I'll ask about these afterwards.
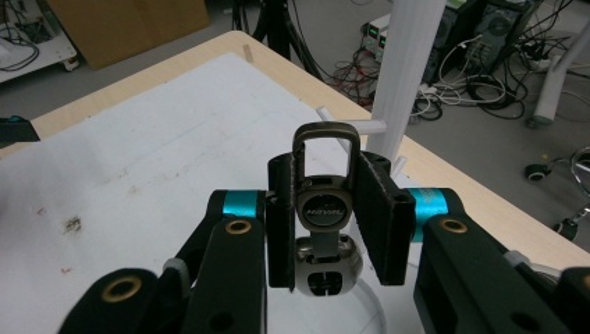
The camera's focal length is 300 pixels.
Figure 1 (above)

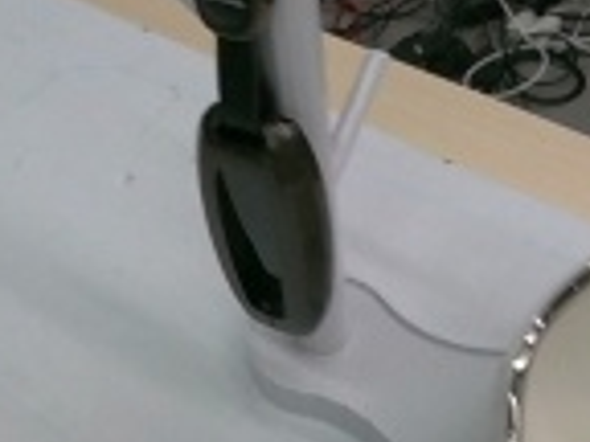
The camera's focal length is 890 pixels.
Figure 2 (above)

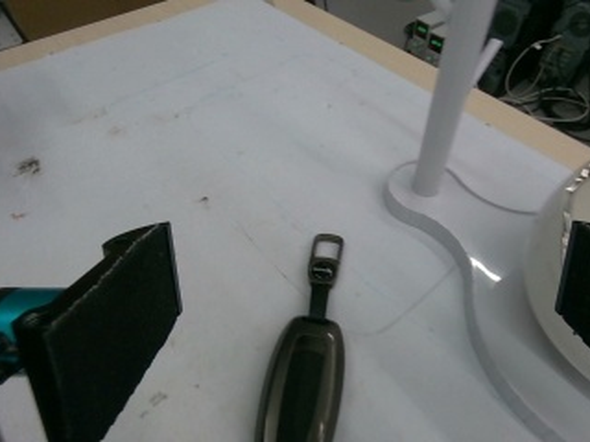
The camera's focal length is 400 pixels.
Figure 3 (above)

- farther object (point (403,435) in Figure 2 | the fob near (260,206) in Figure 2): point (403,435) in Figure 2
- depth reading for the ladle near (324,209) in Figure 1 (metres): 0.107
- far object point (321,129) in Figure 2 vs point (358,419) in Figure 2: point (358,419) in Figure 2
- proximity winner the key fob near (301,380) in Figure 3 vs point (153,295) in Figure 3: point (153,295) in Figure 3
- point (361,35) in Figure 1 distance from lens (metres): 1.900
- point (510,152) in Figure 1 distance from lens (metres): 1.264
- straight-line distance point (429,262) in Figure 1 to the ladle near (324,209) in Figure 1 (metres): 0.044
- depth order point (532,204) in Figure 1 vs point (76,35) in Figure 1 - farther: point (76,35) in Figure 1
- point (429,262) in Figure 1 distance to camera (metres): 0.068
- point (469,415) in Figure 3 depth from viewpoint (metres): 0.209
